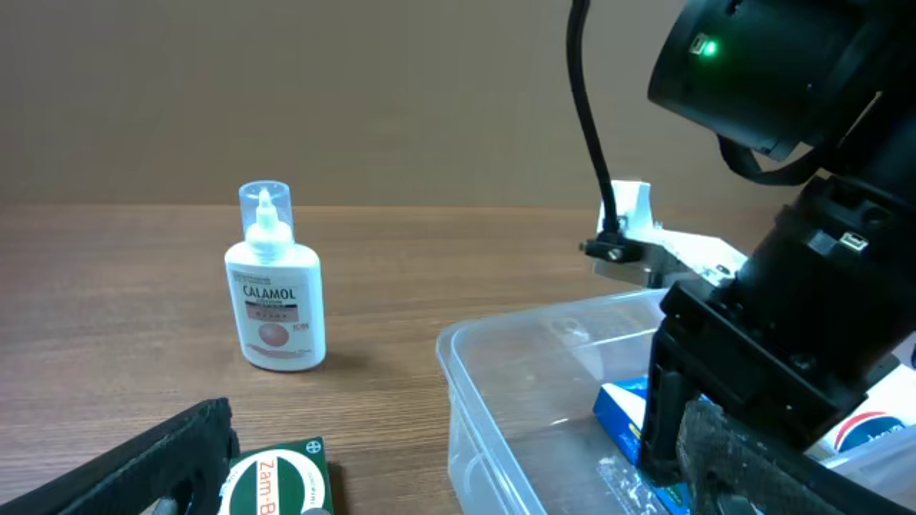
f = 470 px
[request] When the white Calamol bottle located at x=272, y=265 is dragged toward the photo's centre, which side of it trails, left or right?
A: left B: right
[reply] A
[request] After a horizontal flip of this frame, like a selfie preview, where would the green Zam-Buk box located at x=278, y=481 appear: left or right?
A: left B: right
[reply] B
[request] To move the white Calamol bottle located at x=272, y=265 farther from the middle of the picture, which way would it have to go, left or right?
A: right B: left
[reply] B
[request] If something struck the green Zam-Buk box located at x=278, y=481 on its right as seen in the photo, would the green Zam-Buk box located at x=278, y=481 move toward the edge or the middle of the frame?
A: the middle B: the edge
[reply] B
